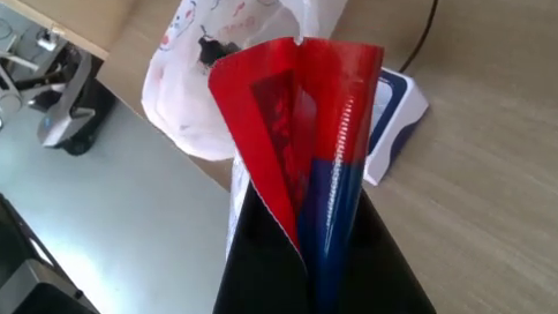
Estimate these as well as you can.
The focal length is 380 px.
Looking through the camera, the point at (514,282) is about 13.5 in away.
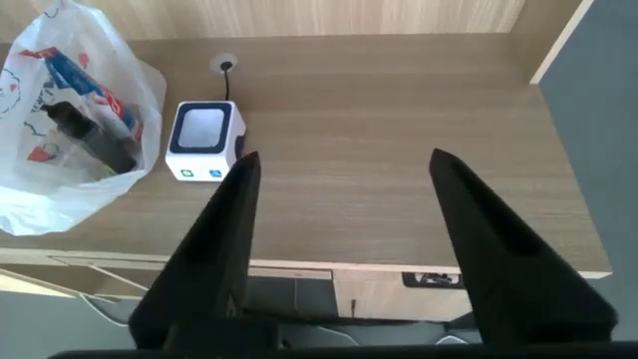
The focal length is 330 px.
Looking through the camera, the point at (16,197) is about 15.8 in away.
